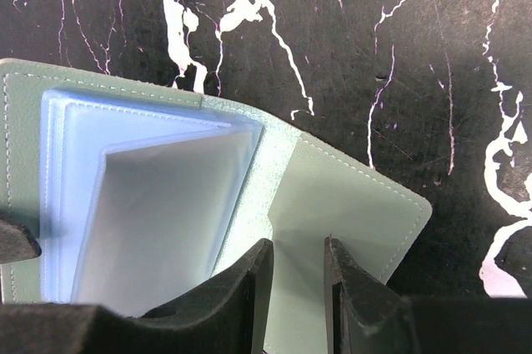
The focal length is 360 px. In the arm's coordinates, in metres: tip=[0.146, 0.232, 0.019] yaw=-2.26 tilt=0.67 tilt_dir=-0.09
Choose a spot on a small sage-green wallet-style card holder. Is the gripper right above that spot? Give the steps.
Small sage-green wallet-style card holder: pixel (153, 174)
Going straight down, the gripper lands at: (301, 241)
Offset right in the image ≈ -0.042 m
Offset up in the image ≈ 0.033 m
Image right, in the arm's axes = (cos(yaw), sin(yaw)) = (cos(-2.26), sin(-2.26)) = (-0.636, -0.772)
Image up, in the arm's axes = (-sin(yaw), cos(yaw)) = (0.772, -0.636)
Move = offset right × image right + offset up × image up = -0.042 × (-0.636, -0.772) + 0.033 × (0.772, -0.636) = (0.052, 0.011) m
Target = tip + move = (0.146, 0.232) + (0.052, 0.011) = (0.198, 0.243) m
Distance to move = √(0.052² + 0.011²) = 0.053 m
Lined up (within 0.02 m)? 0.053 ≥ 0.02, so no
